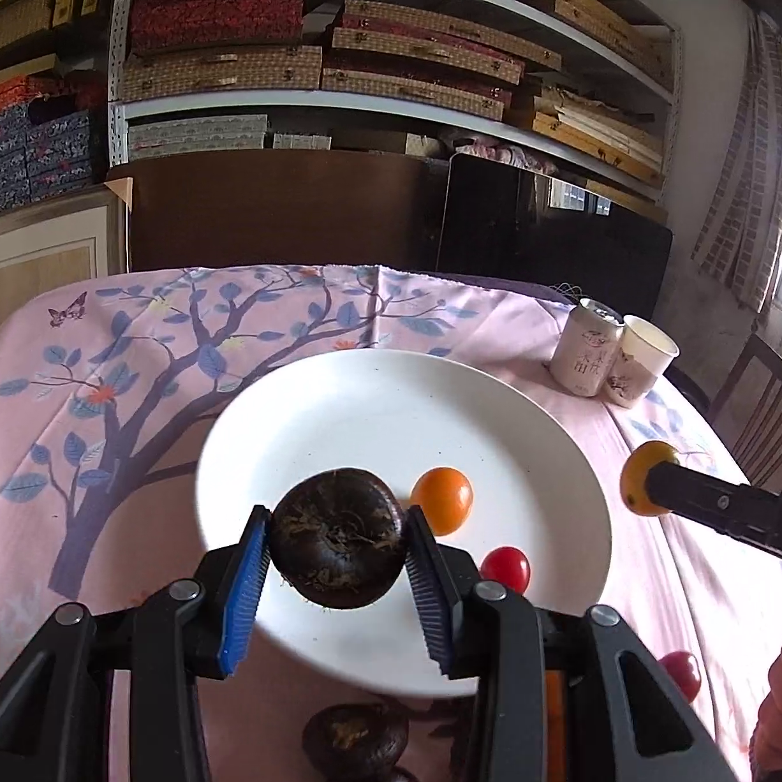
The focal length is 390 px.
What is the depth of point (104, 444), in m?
0.252
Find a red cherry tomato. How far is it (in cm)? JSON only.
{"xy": [506, 565], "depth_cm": 17.7}
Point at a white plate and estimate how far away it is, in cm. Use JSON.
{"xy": [396, 416], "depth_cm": 29.5}
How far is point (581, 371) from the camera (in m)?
0.336
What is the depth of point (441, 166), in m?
0.897
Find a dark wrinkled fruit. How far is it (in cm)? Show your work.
Position in the image: (335, 528)
Endpoints: (332, 470), (339, 609)
Apparent span = √((339 − 332)² + (609 − 470)²) = 139 px
Real span ≈ 4.0 cm
Depth = focal length × real span / apparent span = 390 × 4.0 / 139 = 11.2 cm
